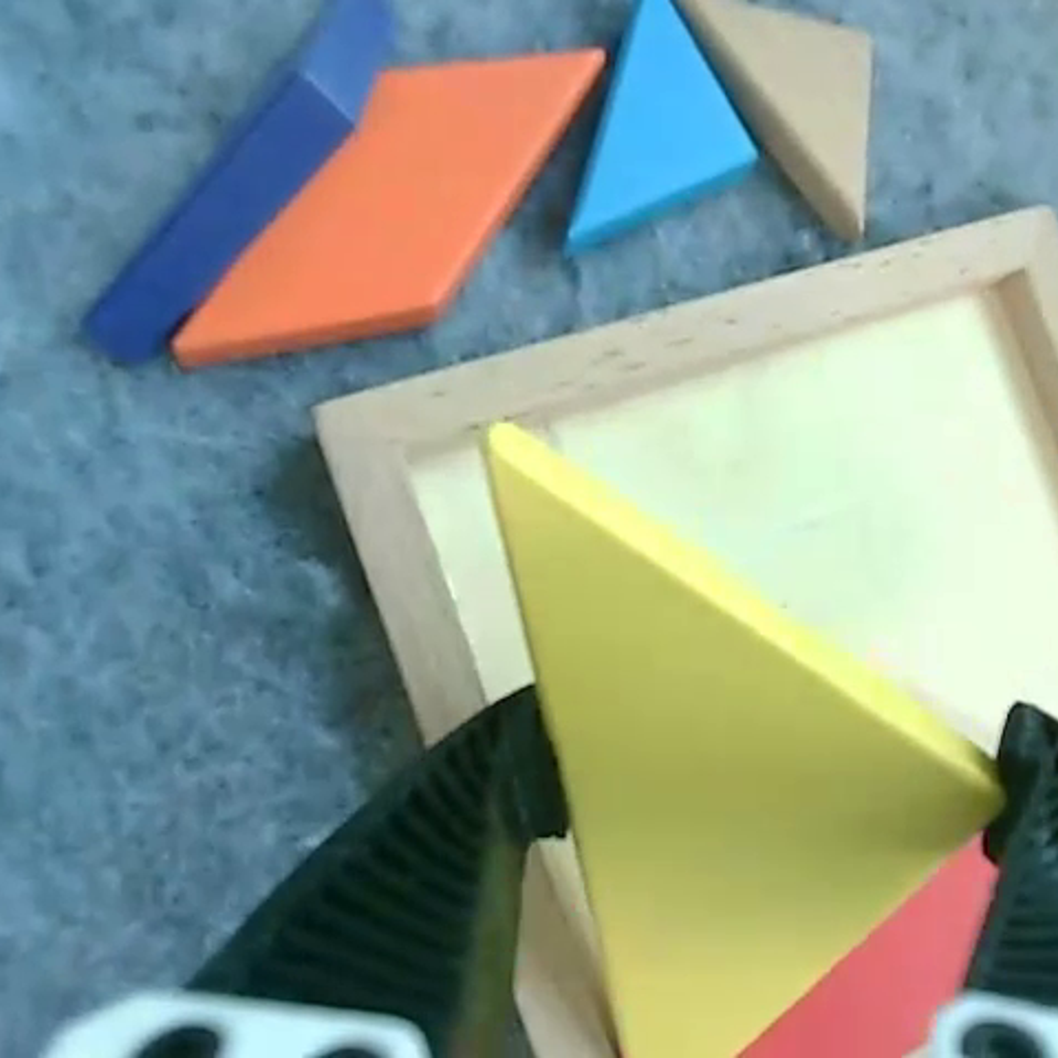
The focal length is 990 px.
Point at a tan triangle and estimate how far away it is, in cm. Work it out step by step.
Pixel: (799, 87)
Opposite edges: (751, 129), (871, 60)
Size in pixels = sqrt((871 - 751)**2 + (129 - 60)**2) = 138 px
Physical size ~ 2.3 cm
Distance from the camera = focal length * physical size / size in pixels = 990 * 2.3 / 138 = 16.5 cm
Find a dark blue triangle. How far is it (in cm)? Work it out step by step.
Pixel: (234, 186)
Opposite edges: (216, 154), (284, 206)
Size in pixels = sqrt((284 - 216)**2 + (206 - 154)**2) = 86 px
Physical size ~ 1.0 cm
Distance from the camera = focal length * physical size / size in pixels = 990 * 1.0 / 86 = 11.5 cm
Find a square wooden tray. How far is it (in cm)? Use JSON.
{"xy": [699, 322], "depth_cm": 14.8}
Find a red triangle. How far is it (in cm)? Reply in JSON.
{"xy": [898, 984], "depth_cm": 14.1}
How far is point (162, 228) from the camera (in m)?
0.126
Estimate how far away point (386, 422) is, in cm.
13.4
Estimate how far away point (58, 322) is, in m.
0.134
